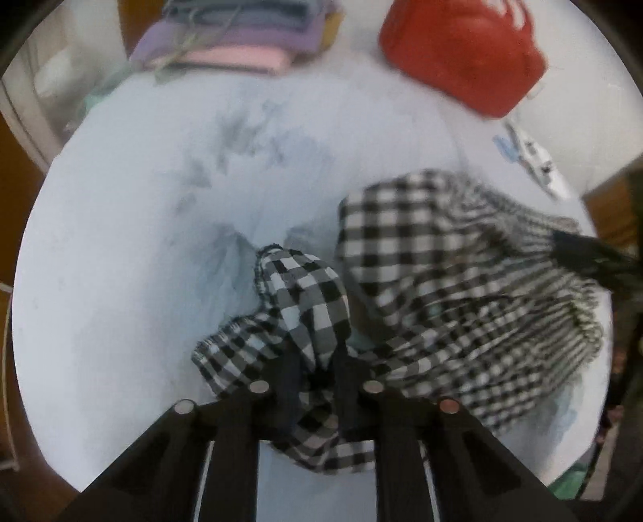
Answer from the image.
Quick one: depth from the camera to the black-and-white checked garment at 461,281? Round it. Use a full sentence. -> The depth of the black-and-white checked garment at 461,281 is 6 inches.
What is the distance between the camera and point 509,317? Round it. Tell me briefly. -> The camera's distance to point 509,317 comes out to 7 inches.
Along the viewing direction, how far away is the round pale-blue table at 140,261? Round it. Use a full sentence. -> Measured from the camera, the round pale-blue table at 140,261 is 6 inches away.
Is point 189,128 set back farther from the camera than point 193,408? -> yes
